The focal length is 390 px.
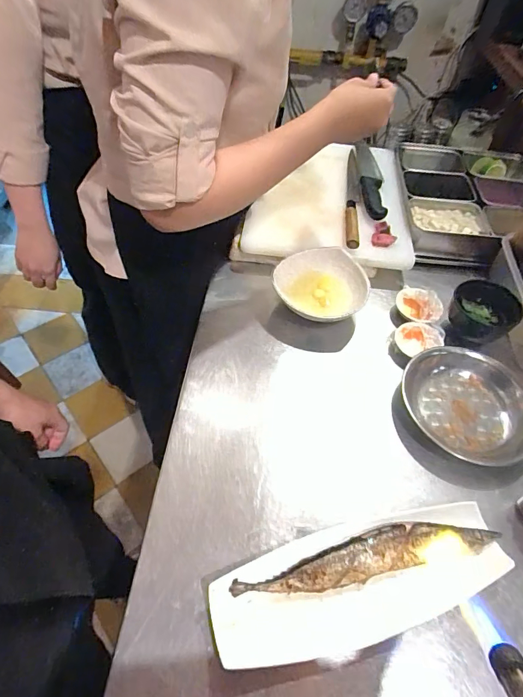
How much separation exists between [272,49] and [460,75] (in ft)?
3.549

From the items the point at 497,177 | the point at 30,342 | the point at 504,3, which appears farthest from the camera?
the point at 30,342

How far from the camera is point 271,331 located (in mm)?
604

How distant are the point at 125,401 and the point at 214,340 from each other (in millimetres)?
914

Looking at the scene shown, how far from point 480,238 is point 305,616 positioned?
2.064 feet

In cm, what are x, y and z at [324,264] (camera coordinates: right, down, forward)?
(10.2, -13.5, 63.6)

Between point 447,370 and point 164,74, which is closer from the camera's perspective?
point 164,74

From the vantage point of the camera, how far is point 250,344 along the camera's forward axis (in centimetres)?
58.7

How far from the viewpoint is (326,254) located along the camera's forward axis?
63.9cm

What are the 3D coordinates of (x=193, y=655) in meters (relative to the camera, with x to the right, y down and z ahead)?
(-0.063, 0.283, 0.364)

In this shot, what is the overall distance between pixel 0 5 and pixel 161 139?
39.3 cm

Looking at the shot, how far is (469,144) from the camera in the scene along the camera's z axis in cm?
85.4

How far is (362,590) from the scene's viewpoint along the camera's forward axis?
0.397 metres

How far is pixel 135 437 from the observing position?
128.1cm

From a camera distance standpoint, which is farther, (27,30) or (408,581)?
(27,30)

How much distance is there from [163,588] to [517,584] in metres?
0.366

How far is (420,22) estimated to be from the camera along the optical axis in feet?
3.628

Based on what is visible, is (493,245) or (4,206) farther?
(4,206)

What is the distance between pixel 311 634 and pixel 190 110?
504 mm

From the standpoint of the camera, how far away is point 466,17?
1064 millimetres

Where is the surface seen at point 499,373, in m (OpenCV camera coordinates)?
(0.324, 0.034, 0.538)

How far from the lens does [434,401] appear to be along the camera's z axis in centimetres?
54.5

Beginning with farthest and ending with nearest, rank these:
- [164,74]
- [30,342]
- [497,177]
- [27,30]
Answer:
[30,342]
[497,177]
[27,30]
[164,74]
